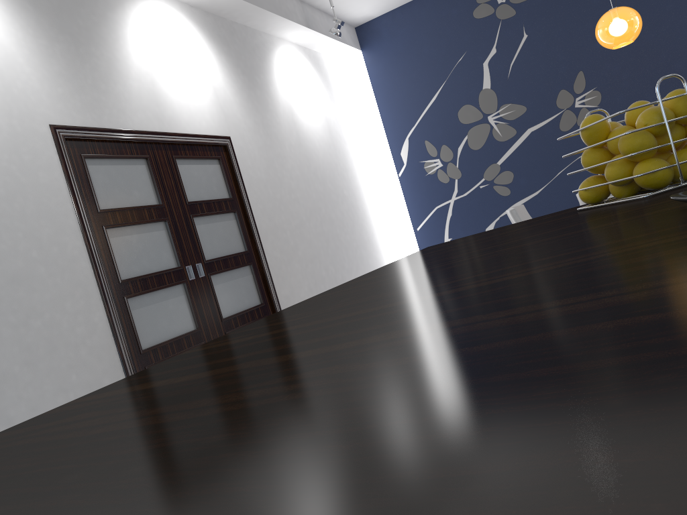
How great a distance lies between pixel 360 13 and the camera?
7.09m

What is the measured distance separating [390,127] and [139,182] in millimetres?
4158

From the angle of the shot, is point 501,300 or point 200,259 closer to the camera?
point 501,300

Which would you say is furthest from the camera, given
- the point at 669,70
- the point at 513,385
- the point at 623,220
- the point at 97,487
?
the point at 669,70

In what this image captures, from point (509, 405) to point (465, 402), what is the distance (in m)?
0.02

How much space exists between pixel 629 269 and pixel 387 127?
734 cm

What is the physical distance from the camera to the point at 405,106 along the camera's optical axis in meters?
7.37

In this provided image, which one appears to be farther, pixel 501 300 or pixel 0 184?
pixel 0 184

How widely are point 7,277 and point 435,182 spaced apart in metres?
5.30

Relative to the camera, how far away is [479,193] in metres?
7.14

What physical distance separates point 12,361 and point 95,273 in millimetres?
712

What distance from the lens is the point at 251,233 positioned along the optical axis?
496 centimetres

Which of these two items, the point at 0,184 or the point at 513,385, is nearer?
the point at 513,385

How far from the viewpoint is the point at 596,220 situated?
2.58 ft

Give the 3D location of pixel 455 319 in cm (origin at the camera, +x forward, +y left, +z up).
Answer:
(36, -7, -4)

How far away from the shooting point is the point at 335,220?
6378 millimetres

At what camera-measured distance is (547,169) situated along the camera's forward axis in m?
6.78

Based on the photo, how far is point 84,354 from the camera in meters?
3.27

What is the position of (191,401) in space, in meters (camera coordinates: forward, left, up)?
(0.35, 0.09, -0.08)

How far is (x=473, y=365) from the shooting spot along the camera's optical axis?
248mm

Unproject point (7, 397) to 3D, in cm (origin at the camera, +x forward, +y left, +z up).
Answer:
(284, 160, -67)

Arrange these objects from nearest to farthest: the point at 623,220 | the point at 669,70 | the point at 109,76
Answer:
the point at 623,220 → the point at 109,76 → the point at 669,70

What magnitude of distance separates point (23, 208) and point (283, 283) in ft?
7.84
